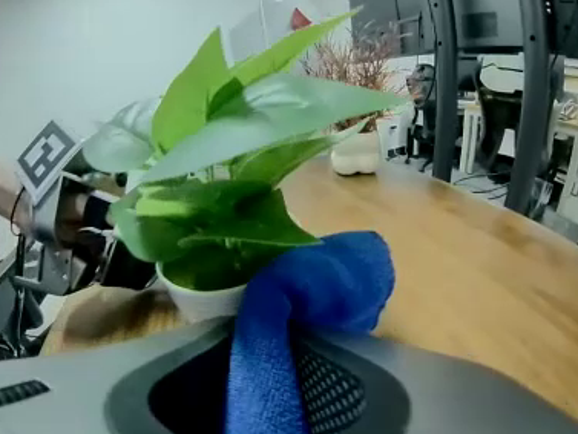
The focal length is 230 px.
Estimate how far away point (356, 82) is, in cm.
32.8
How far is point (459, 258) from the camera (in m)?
0.20
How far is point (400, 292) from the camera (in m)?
0.18
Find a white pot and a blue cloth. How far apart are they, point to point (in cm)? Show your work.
White pot: at (354, 155), depth ≈ 40.9 cm
Blue cloth: at (338, 282), depth ≈ 10.6 cm
Offset across the image ≈ 18.3 cm
Depth offset = 40.9 - 10.6 = 30.3 cm
Straight-line distance = sqrt(offset across the image^2 + depth offset^2) = sqrt(18.3^2 + 30.3^2) = 35.4 cm
